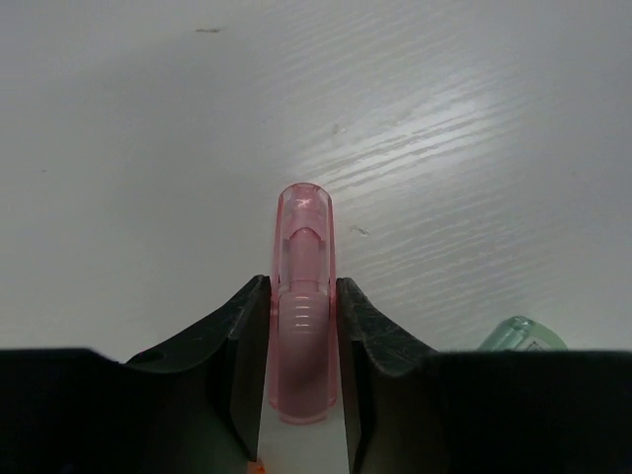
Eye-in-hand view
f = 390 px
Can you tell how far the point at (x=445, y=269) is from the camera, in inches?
Roughly 5.9 inches
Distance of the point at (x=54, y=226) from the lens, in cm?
Roughly 16.0 centimetres
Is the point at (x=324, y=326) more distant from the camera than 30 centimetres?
No
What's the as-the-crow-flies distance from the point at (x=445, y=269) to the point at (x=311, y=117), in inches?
Roughly 3.2 inches
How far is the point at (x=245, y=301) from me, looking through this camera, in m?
Roughly 0.113 metres
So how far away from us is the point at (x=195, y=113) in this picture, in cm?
Roughly 15.9 centimetres
